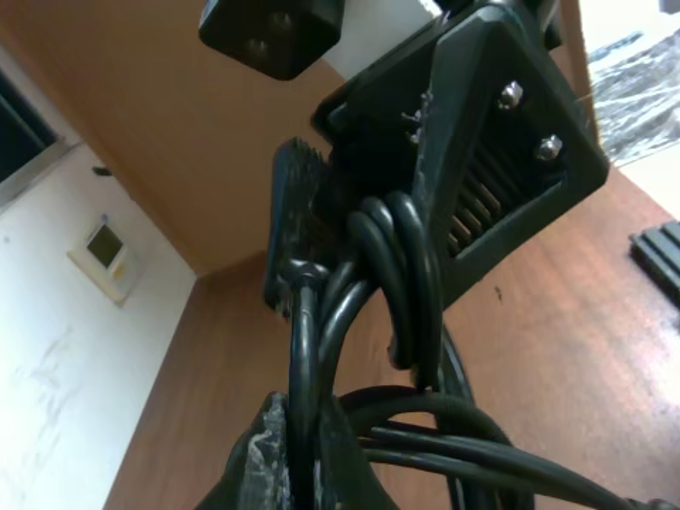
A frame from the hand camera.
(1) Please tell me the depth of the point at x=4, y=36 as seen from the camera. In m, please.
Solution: Around 0.761 metres.
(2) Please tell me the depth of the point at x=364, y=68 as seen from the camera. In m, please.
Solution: Around 0.180 metres.
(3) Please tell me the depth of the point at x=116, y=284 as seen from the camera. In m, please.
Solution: Around 0.788 metres.
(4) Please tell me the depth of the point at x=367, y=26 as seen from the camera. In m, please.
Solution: Around 0.171 metres.
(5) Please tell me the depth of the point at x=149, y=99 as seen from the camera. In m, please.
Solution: Around 0.818 metres.
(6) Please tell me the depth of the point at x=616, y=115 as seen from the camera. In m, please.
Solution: Around 1.900 metres.
